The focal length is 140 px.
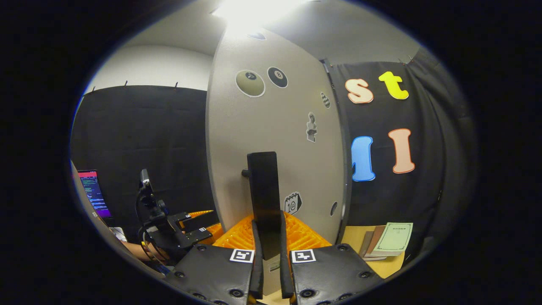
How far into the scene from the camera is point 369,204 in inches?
23.63

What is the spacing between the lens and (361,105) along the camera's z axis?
2.103 feet

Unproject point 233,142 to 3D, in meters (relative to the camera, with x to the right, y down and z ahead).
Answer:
(-0.039, -0.015, 0.133)

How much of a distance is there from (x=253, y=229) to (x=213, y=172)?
0.223 ft

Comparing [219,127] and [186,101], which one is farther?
[186,101]

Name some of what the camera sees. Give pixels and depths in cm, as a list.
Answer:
- door handle (264, 191): 11.4 cm

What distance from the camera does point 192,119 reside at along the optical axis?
74.4 cm

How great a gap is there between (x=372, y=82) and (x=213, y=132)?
0.99m

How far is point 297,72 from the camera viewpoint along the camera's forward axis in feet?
0.73

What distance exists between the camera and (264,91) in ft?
0.53

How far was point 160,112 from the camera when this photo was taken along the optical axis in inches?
23.39

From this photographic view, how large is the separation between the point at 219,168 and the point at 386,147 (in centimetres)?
82.6

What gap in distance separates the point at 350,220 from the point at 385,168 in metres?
0.42

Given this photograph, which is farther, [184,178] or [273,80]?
[184,178]

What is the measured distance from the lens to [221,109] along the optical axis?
125mm

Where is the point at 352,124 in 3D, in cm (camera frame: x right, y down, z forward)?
(48.0, -21.1, 67.8)

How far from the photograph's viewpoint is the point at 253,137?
0.487ft

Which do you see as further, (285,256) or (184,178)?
(184,178)
